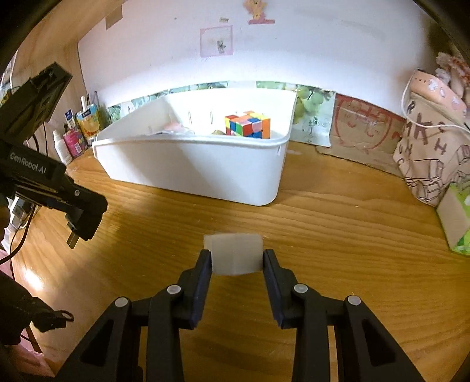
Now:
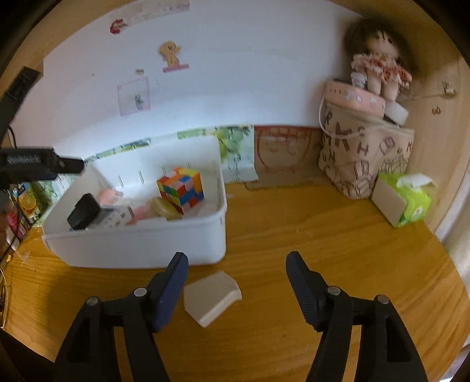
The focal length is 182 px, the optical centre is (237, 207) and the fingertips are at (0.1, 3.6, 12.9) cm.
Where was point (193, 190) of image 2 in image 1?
[260, 133]
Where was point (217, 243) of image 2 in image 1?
[269, 180]
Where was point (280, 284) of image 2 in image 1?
[322, 251]
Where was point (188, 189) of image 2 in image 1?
[254, 130]
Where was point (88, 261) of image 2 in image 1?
[132, 175]
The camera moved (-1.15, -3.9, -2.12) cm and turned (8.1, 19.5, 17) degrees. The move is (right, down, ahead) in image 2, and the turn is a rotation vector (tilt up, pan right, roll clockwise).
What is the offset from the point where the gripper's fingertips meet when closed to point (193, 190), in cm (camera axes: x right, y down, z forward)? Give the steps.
In image 1: (260, 133)
Lens distortion: too large to triangulate
Depth ≈ 28.8 cm
Right of the camera ≈ -7.2 cm
Down from the camera ≈ -2.8 cm
From the fingertips = (right, down, depth) - fingertips = (-7.2, -2.8, 28.8) - (0.1, 3.6, 12.9) = (-7.3, -6.4, 15.9) cm
Between the fingers? no
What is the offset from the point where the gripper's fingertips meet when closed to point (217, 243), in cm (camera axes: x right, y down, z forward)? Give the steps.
In image 1: (269, 180)
Lens distortion: small
Without the rotation = (269, 180) rotated by (-8.1, -19.5, -17) degrees = (202, 207)
Disparity in y = 207 - 243 = -36 px
Pixels from centre = 207 - 207 = 0 px
Depth = (focal length × move down - pixels from centre × move ahead) / disparity = (182 × (-3.9) - 0 × (-2.12)) / (-36) = (-709.8 - 0) / (-36) = -709.8 / (-36) = 19.7 cm
Right of the camera ≈ -2.3 cm
Down from the camera ≈ 4.0 cm
From the fingertips = (right, down, depth) - fingertips = (-2.3, 4.0, 19.7) - (0.1, 3.6, 12.9) = (-2.4, 0.4, 6.8) cm
Between the fingers? no
